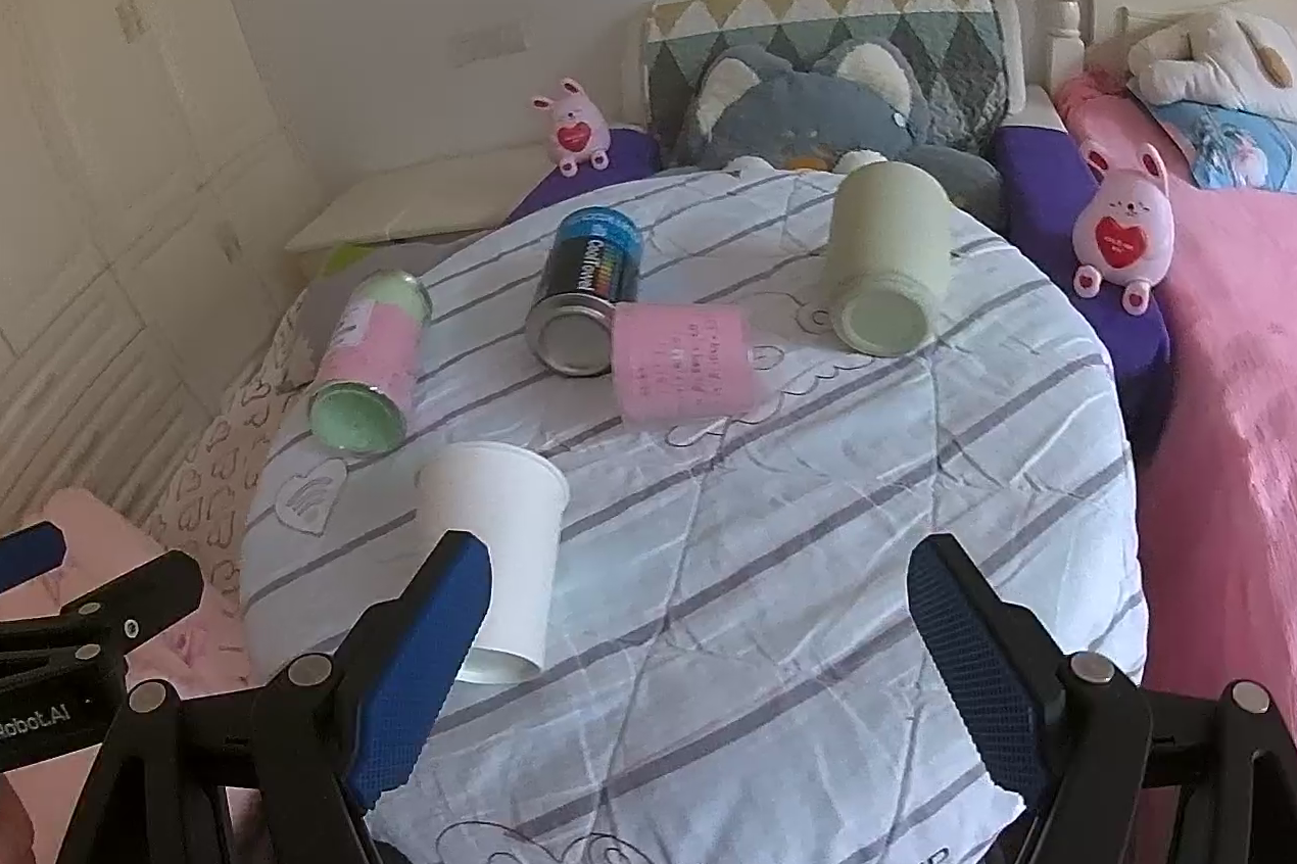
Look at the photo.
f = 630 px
Question: To crop this photo so the pink cup @ 682,362 is cut out but the small pink bunny toy @ 1124,232 stays in, which side should be trimmed: right or left?
Answer: left

Question: Taking horizontal pixel position as a number rising toward the right, does the small pink bunny toy @ 1124,232 score higher than the pink cup @ 682,362?
Answer: yes

Question: If the photo were a map with north at the top, would the small pink bunny toy @ 1124,232 be north of the pink cup @ 682,362?
Answer: yes

Question: Would the pink cup @ 682,362 need a longer hook than the small pink bunny toy @ 1124,232 to pull it in to the camera?
Answer: no

